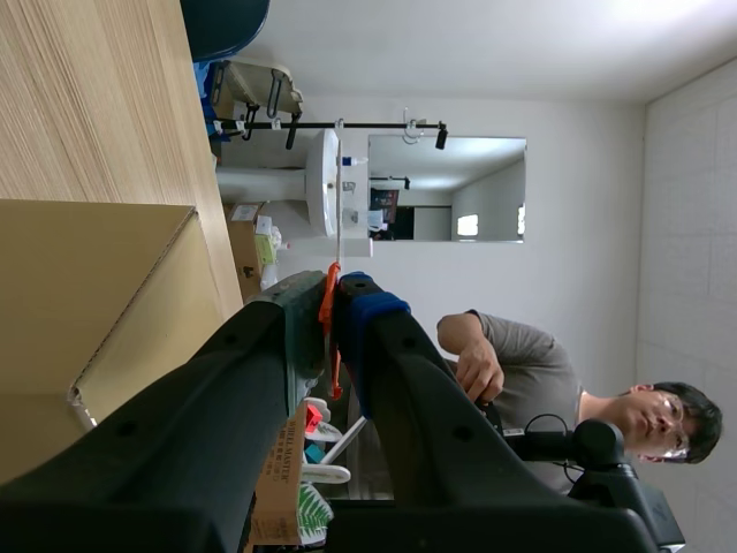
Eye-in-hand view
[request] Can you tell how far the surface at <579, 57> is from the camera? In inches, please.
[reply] 74.1 inches or so.
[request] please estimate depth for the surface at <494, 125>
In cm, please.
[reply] Estimated at 241.5 centimeters.
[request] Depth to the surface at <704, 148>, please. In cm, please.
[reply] About 199.5 centimeters from the camera.
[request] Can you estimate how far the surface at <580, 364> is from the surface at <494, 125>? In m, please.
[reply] Roughly 1.414 meters.
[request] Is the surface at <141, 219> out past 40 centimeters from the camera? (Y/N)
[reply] N
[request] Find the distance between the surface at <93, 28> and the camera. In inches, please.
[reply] The camera is 11.2 inches from the surface at <93, 28>.
